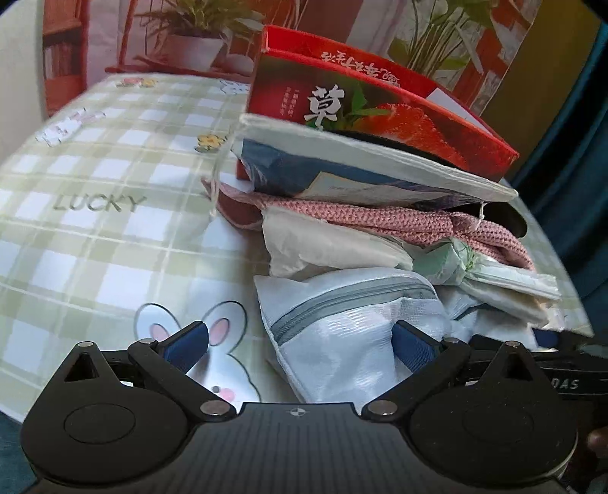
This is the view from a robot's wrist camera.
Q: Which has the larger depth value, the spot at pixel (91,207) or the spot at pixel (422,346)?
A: the spot at pixel (91,207)
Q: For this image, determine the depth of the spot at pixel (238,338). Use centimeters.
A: ~15.9 centimeters
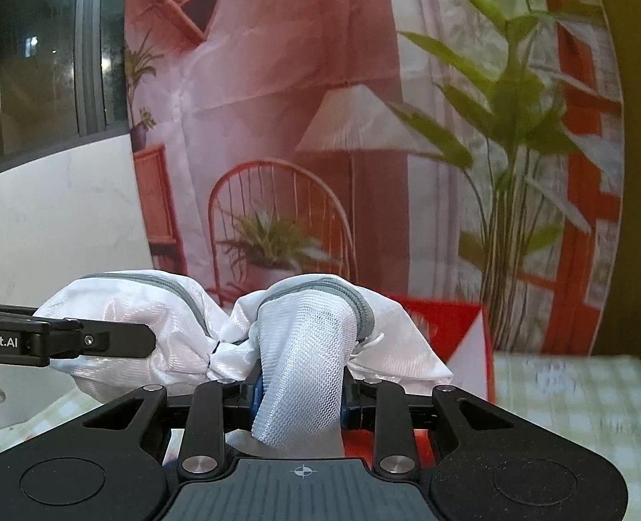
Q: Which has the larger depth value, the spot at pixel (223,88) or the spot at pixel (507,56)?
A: the spot at pixel (223,88)
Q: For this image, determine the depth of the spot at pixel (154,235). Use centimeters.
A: ~101.4 centimeters
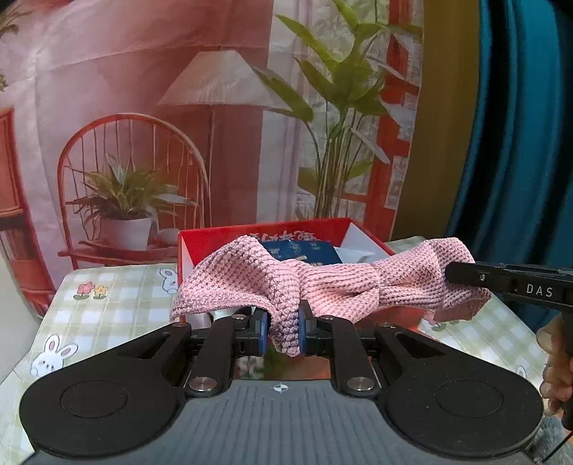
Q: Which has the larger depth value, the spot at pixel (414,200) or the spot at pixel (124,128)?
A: the spot at pixel (414,200)
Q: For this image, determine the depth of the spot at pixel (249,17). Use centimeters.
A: ~40.5 centimeters
